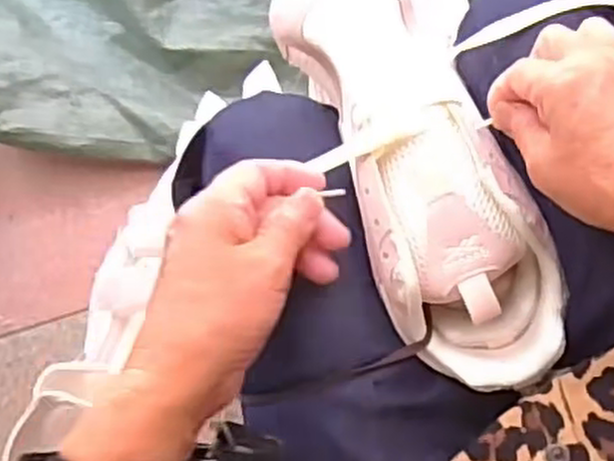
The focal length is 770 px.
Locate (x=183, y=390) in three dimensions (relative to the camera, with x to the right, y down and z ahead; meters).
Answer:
(-0.044, 0.061, 0.311)

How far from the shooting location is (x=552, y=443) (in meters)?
0.347

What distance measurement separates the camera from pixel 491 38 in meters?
0.389

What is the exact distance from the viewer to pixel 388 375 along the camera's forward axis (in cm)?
40.9

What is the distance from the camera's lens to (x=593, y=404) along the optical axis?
352 millimetres

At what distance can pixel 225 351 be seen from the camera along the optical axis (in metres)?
0.320

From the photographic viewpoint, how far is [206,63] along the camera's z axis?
940 millimetres

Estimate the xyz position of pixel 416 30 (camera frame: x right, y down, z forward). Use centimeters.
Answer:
(6.4, -11.4, 42.5)

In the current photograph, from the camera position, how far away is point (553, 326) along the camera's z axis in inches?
15.44

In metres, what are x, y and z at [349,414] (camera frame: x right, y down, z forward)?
(0.026, 0.096, 0.411)

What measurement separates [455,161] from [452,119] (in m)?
0.022

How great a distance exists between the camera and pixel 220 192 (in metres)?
0.349

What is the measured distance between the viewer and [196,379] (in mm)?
314
